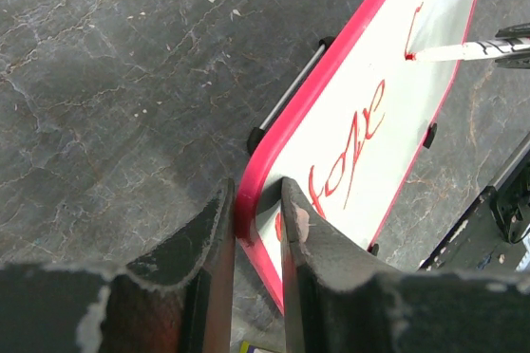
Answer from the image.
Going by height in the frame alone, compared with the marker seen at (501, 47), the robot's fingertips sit lower.
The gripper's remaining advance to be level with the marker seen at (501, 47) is 10 centimetres.
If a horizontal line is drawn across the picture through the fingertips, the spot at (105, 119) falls above it.
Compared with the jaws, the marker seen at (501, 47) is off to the right.
